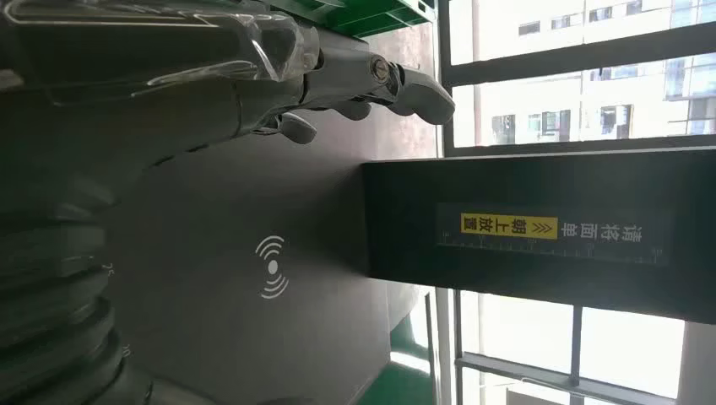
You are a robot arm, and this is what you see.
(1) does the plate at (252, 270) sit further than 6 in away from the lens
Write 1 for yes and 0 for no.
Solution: 1
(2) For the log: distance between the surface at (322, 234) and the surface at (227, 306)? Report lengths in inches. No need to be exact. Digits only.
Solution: 5
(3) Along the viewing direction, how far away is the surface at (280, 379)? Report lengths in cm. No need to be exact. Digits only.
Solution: 31
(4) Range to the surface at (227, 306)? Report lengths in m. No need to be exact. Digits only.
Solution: 0.26
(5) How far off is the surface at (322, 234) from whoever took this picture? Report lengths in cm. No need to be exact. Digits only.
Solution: 37
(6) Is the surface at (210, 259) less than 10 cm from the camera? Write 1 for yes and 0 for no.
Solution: 0
